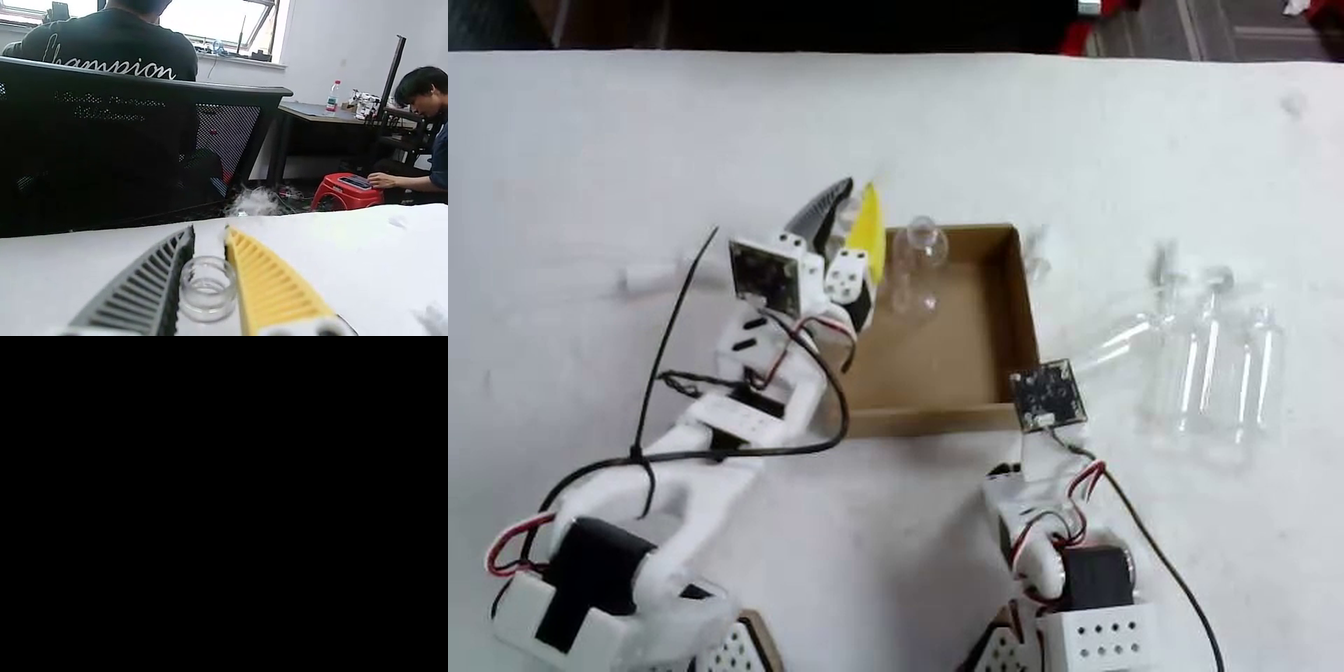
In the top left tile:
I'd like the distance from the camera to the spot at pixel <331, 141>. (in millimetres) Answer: 2415 millimetres
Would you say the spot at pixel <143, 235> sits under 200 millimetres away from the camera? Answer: No
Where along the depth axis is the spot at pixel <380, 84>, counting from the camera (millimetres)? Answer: 2574 millimetres
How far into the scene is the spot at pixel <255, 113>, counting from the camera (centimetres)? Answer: 52.2 centimetres
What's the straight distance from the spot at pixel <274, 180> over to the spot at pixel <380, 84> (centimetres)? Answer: 123.9 centimetres
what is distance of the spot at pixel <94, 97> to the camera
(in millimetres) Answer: 409 millimetres
